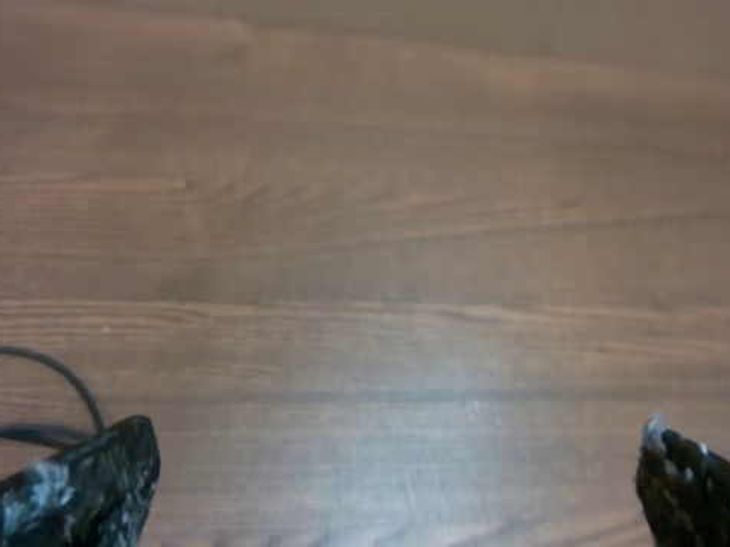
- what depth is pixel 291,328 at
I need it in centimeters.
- Depth: 37.9 centimeters.
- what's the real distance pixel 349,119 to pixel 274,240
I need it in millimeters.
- Roughly 171 millimeters.
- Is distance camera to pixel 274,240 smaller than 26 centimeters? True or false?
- false
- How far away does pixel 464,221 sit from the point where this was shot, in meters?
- 0.454 meters, roughly.
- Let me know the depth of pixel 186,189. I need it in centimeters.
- Estimated at 44.1 centimeters.
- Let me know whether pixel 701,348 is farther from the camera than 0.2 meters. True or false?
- true
